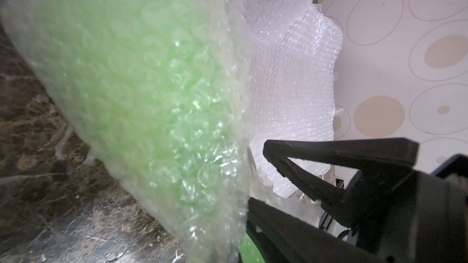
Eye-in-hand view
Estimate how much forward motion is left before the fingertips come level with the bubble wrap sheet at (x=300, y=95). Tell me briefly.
30 centimetres from the fingertips.

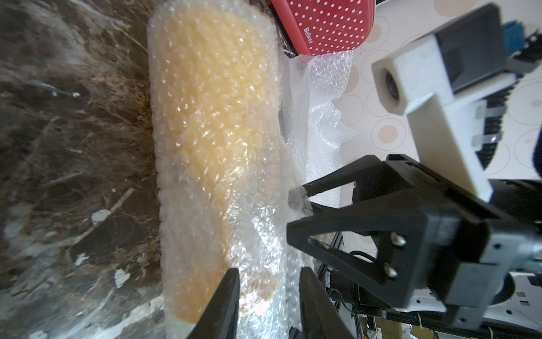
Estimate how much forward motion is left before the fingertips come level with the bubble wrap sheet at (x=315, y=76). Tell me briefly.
29 centimetres from the fingertips.

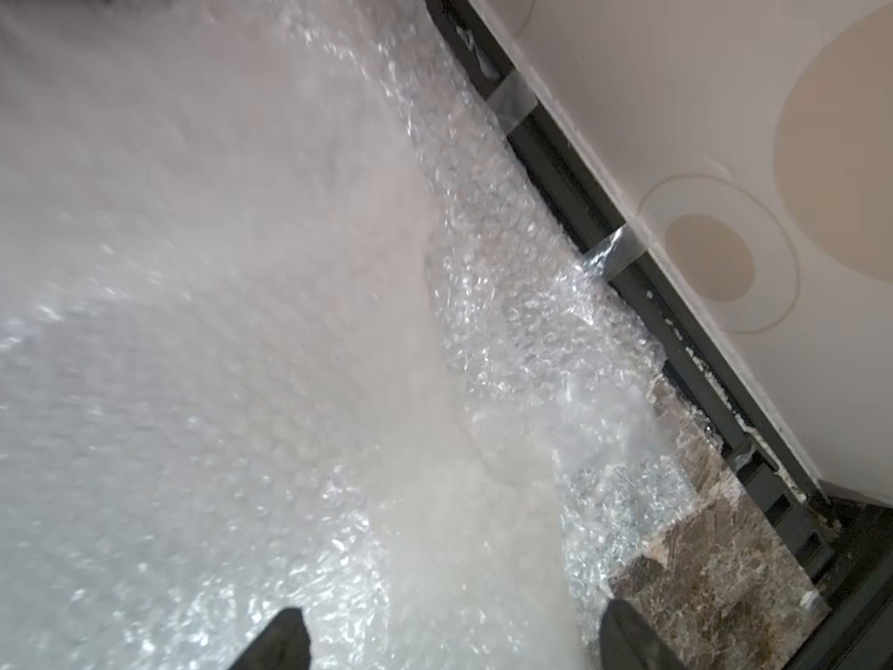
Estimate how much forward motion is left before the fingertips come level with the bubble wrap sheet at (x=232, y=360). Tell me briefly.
10 centimetres from the fingertips.

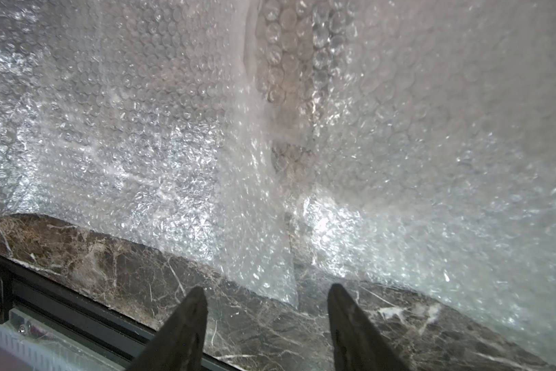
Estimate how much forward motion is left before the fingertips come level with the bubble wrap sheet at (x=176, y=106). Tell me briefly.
14 centimetres from the fingertips.

